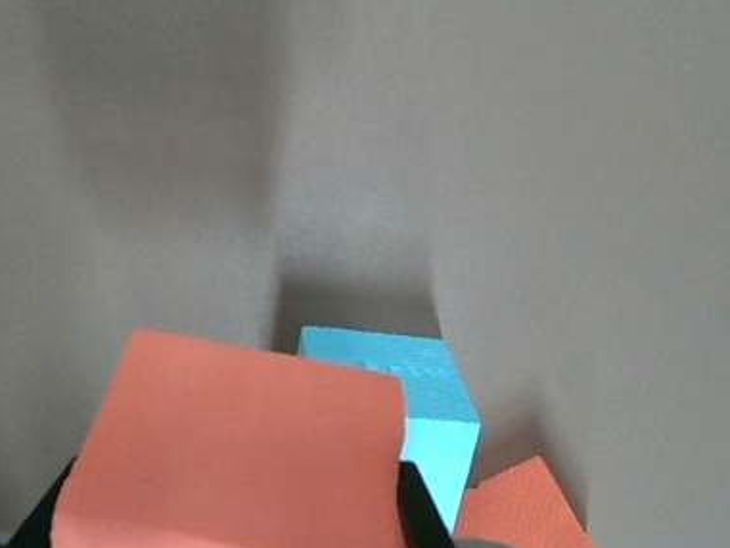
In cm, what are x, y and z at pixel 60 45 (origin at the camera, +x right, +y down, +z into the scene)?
(-10.4, -7.9, 24.2)

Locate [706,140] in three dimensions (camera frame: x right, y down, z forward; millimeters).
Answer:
(130, -51, 294)

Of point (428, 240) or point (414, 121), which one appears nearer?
point (414, 121)

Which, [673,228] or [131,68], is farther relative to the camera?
[673,228]

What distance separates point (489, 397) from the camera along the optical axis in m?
0.328

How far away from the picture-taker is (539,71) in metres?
0.273

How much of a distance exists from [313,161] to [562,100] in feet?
0.310

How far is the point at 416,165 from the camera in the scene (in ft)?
0.919

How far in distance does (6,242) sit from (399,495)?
0.194 meters

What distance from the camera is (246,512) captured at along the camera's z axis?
0.398 feet

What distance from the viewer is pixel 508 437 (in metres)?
0.338

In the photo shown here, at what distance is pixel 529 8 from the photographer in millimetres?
263

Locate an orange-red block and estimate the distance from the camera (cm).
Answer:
(236, 441), 13.5 cm

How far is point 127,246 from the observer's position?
10.83 inches

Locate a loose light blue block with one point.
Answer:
(410,401)

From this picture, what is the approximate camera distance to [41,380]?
29.2 cm

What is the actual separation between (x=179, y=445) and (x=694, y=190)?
24.4 centimetres

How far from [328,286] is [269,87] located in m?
0.082

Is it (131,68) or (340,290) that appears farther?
(340,290)
